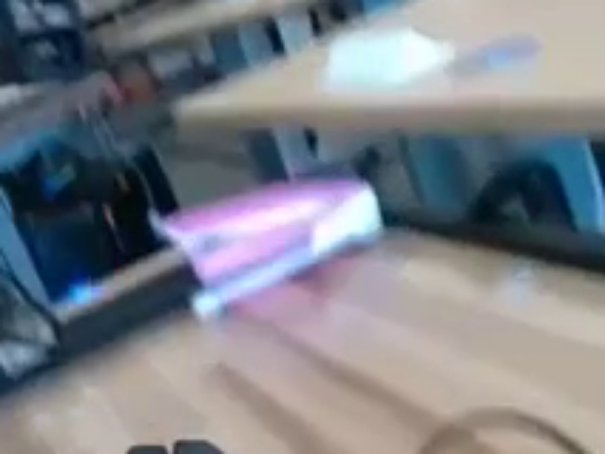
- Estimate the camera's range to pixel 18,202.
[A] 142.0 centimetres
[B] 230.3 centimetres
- [B]
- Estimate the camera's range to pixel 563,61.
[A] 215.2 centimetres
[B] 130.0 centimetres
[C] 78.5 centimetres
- [C]
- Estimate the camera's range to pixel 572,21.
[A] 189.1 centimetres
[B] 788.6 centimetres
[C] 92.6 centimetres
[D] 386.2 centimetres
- [C]
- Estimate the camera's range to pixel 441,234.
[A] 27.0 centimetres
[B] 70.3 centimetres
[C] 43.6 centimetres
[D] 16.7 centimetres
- [B]
